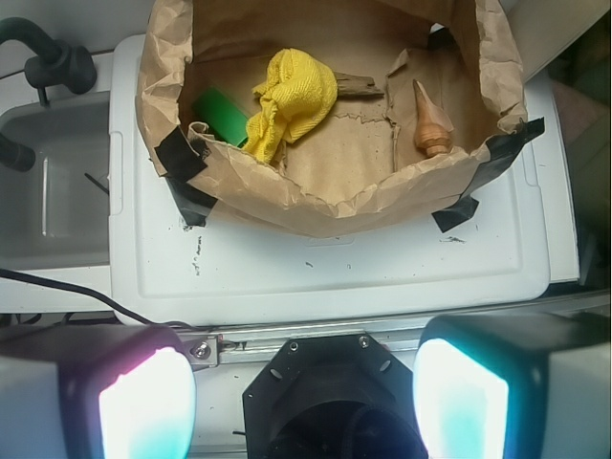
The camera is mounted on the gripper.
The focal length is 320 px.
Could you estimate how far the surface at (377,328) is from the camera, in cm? about 28.6 centimeters
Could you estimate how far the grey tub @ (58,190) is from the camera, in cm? about 34.1 centimeters
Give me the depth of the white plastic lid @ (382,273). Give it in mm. about 290 millimeters
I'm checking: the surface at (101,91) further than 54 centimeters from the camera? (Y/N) N
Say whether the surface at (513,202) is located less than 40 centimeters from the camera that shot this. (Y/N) Y
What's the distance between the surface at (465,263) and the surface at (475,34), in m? about 0.188 meters
